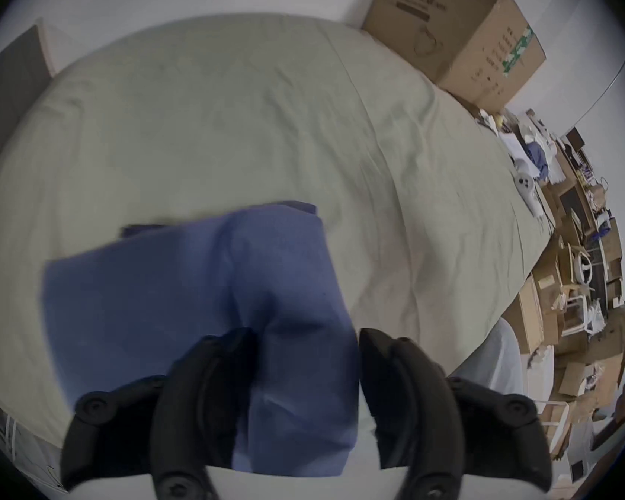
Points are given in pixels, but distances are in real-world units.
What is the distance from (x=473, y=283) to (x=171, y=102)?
0.446 metres

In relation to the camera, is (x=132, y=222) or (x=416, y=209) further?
(x=416, y=209)

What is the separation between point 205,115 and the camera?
0.625 feet

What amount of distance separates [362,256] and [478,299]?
17.7 centimetres

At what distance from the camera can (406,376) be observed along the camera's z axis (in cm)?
6.6

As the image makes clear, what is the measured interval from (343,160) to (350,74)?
0.260 meters

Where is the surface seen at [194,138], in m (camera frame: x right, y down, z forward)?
(-0.123, -0.115, 0.177)

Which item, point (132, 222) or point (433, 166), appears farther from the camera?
point (433, 166)

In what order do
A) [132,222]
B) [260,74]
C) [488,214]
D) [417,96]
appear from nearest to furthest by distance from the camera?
[132,222] → [260,74] → [488,214] → [417,96]

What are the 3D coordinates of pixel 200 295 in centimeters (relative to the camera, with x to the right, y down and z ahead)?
(-6.8, 2.8, 11.5)

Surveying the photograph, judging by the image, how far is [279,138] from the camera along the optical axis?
20.1cm

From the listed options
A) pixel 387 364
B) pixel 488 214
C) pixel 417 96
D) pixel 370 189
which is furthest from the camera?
pixel 417 96

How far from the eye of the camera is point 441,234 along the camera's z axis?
0.217m

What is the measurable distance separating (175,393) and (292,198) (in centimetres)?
16.3

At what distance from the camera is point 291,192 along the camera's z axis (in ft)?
0.599

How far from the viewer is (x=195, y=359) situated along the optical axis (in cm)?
6.7

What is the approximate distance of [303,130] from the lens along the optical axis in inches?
8.42

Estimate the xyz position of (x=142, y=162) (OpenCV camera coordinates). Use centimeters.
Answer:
(-17.0, -8.6, 15.4)

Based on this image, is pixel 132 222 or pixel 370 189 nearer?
pixel 132 222

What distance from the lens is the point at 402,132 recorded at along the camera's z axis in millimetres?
266

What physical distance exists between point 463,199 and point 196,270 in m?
0.338

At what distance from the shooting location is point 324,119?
0.230 metres

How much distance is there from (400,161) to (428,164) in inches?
2.25
